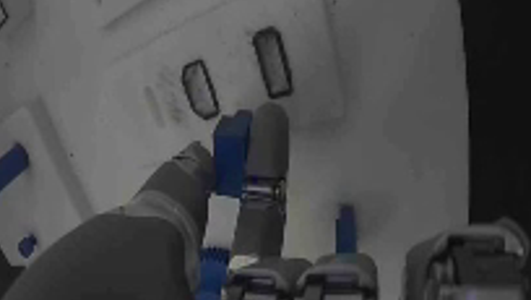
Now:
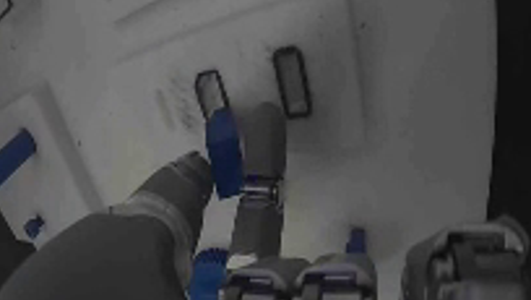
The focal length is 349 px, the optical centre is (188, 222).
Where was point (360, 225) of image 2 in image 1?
[348, 202]
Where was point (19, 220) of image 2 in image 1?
[12, 240]
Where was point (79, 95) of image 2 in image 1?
[71, 104]
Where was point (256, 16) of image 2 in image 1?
[235, 4]
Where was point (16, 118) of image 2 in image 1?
[10, 133]
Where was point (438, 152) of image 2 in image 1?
[415, 116]
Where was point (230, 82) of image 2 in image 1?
[214, 70]
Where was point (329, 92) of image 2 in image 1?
[307, 68]
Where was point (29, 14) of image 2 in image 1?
[24, 29]
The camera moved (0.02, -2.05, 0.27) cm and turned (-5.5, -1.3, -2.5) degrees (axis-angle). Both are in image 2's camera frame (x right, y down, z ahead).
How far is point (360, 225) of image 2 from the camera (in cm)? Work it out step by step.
Match in image 1: (348, 202)
Lens distortion: too large to triangulate
Depth ≈ 15.3 cm
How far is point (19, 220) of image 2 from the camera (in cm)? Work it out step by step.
Match in image 1: (12, 240)
Lens distortion: too large to triangulate
Depth ≈ 30.9 cm
